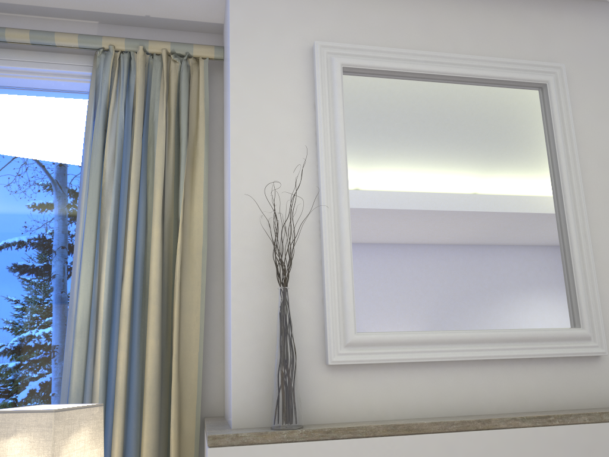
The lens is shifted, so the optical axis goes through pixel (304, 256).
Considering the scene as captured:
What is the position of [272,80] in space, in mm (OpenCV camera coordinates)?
(-94, -515, 1535)

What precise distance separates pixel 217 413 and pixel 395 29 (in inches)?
52.7

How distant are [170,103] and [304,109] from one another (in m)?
0.53

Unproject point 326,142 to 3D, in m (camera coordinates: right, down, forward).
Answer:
(0.06, -0.33, 1.50)

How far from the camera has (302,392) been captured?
1366 mm

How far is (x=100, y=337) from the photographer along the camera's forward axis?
1569 millimetres

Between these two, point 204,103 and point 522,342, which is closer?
point 522,342

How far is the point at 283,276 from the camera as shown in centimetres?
135

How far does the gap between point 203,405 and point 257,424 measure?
41 centimetres

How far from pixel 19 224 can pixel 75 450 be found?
0.87 m

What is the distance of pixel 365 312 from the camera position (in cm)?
143

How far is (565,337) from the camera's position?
59.5 inches

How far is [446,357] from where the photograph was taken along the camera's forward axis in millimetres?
1431

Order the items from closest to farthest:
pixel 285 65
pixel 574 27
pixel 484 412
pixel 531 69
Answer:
pixel 484 412 < pixel 285 65 < pixel 531 69 < pixel 574 27

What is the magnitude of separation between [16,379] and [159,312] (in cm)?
51

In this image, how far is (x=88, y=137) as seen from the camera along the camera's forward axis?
5.71 ft

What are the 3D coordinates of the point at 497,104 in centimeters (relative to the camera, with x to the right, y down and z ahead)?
(61, -48, 166)

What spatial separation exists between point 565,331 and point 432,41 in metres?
0.97

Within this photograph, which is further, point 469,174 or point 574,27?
point 574,27

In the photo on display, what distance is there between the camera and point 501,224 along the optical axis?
1.58 meters

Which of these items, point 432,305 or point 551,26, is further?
point 551,26

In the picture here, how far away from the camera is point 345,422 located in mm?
1366

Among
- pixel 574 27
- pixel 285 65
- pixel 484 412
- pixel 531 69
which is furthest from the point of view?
pixel 574 27
